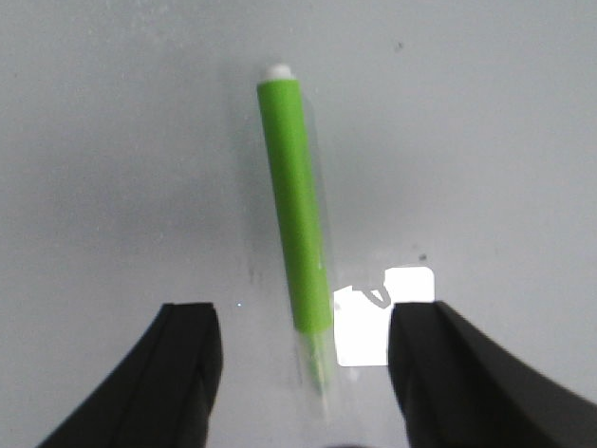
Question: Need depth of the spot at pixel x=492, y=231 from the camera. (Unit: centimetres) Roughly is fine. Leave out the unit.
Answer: 19

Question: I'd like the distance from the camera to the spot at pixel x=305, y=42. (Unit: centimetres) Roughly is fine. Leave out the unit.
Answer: 18

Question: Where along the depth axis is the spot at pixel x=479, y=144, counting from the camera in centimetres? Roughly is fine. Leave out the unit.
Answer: 19

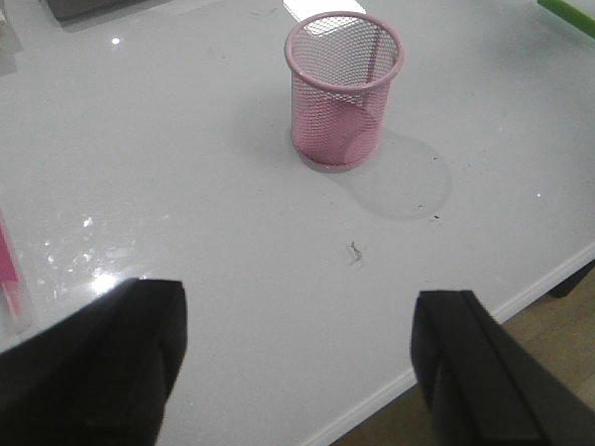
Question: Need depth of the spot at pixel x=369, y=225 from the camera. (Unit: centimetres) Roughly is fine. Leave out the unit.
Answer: 40

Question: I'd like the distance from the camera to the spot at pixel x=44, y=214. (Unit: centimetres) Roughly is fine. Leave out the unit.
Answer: 41

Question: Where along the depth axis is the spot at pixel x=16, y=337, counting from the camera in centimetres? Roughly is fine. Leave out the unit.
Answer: 35

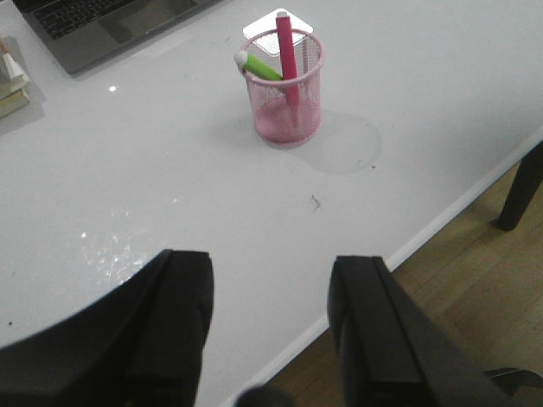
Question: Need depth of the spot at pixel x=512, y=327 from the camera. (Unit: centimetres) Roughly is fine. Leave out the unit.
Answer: 107

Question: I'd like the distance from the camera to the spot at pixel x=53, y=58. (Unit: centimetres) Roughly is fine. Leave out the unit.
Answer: 63

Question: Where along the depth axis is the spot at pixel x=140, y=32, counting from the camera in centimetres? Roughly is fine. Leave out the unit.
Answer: 62

